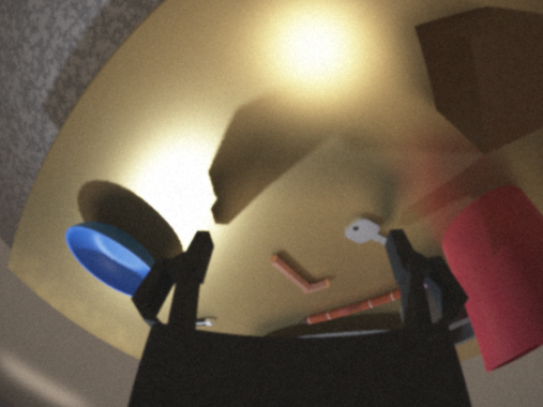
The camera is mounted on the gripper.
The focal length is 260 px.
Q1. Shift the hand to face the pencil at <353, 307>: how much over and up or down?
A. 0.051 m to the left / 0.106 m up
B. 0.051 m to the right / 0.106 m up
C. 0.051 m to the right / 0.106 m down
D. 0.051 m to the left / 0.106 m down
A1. C. 0.051 m to the right / 0.106 m down

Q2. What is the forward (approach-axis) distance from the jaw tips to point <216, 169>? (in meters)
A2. 0.009 m

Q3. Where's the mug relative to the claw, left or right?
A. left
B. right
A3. B. right

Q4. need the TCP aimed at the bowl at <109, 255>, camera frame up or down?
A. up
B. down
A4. B. down

